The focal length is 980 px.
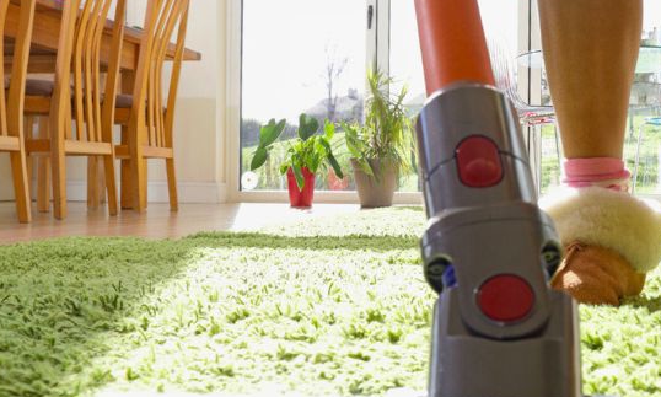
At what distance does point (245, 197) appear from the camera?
5827 mm

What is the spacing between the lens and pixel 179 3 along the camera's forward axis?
4.37m

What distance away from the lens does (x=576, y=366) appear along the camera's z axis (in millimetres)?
317

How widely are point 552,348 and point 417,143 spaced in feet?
0.39

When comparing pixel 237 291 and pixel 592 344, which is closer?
pixel 592 344

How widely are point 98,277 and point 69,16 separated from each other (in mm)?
2408

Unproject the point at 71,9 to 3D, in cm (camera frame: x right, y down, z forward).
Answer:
(-85, -63, 347)

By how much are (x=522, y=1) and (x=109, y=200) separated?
2.78m

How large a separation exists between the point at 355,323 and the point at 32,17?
9.20 ft

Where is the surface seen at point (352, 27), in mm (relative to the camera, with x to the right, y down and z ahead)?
(131, -974, 5648)

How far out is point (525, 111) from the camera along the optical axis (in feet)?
14.9

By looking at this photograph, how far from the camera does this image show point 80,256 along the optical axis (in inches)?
62.1

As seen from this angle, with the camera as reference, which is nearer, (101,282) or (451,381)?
(451,381)

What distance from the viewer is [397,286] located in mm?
1058

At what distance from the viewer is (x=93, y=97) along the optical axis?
372 centimetres

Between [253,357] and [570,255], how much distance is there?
343 millimetres

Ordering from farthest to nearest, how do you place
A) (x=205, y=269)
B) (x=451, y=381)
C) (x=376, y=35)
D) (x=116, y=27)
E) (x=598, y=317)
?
(x=376, y=35)
(x=116, y=27)
(x=205, y=269)
(x=598, y=317)
(x=451, y=381)

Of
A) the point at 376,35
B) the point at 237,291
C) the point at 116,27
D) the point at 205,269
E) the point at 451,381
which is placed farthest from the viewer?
the point at 376,35

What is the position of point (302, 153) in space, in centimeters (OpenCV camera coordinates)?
(-12, -22, 474)

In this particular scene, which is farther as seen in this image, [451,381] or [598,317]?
[598,317]

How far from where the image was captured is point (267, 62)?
19.1 feet

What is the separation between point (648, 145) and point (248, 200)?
2.30m

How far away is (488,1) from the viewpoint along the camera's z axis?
5.50 metres
